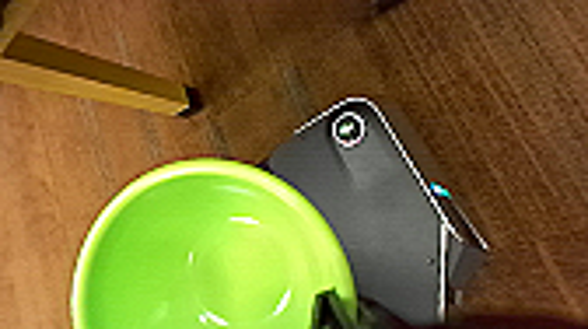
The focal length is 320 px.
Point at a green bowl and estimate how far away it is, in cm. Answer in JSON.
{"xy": [211, 253], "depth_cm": 16.4}
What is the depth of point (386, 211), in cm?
46.7
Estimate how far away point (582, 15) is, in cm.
59.9
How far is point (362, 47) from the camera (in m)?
0.795
